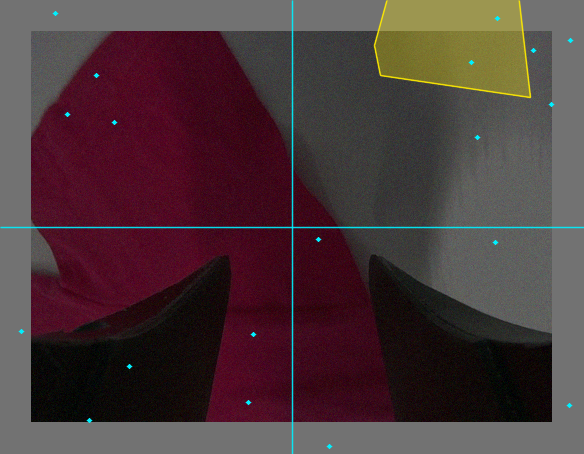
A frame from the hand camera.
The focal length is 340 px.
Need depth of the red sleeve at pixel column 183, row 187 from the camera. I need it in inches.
around 7.3 inches
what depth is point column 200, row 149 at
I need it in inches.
around 6.9 inches
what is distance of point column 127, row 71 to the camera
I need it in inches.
around 6.9 inches
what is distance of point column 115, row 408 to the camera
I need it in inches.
around 2.4 inches
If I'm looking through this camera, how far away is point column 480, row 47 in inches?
around 5.0 inches
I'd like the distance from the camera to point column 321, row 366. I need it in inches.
around 7.7 inches
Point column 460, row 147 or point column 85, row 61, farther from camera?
point column 85, row 61
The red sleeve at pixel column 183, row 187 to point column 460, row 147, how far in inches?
around 5.5 inches
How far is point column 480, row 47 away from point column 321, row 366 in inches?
around 6.9 inches
